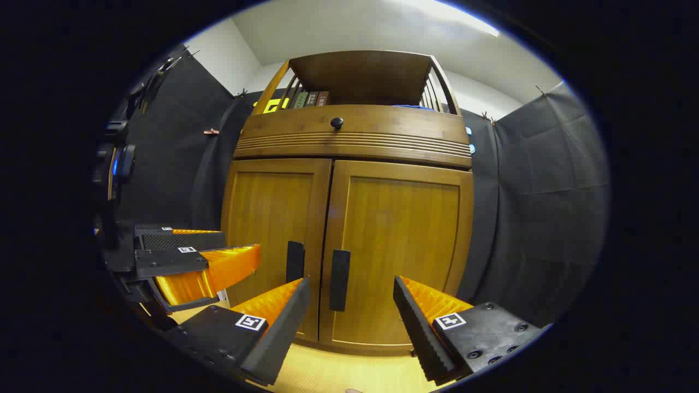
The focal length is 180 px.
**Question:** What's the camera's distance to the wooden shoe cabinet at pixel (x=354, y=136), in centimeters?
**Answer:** 34.3 centimeters.

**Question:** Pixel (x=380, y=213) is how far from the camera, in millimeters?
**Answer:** 315 millimeters.

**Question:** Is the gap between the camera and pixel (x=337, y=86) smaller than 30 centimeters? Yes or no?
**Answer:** No.

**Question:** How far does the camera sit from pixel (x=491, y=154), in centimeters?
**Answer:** 87.2 centimeters.

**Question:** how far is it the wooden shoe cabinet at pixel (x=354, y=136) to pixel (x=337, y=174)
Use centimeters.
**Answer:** 10.1 centimeters.

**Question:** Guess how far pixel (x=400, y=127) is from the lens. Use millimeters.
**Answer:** 333 millimeters.

